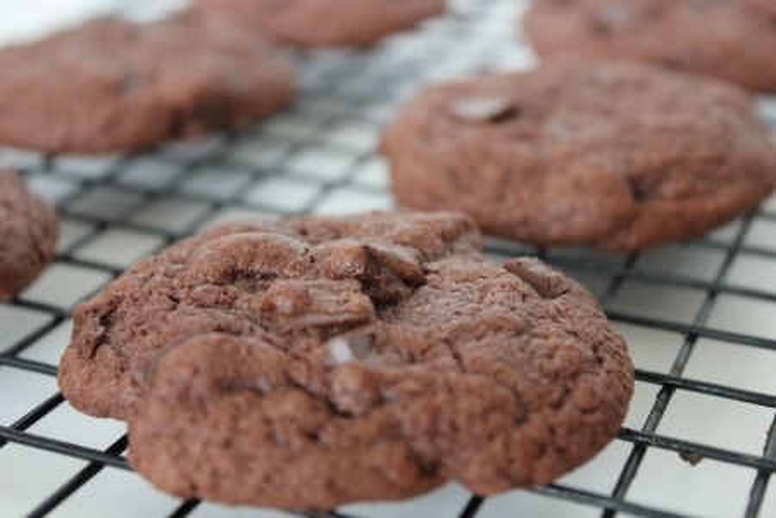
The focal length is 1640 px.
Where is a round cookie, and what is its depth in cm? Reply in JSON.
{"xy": [345, 363], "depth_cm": 21.7}
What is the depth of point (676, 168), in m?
0.289
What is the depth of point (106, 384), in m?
0.229
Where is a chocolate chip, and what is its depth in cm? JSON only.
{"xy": [316, 304], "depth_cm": 22.7}
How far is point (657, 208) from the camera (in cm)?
28.4
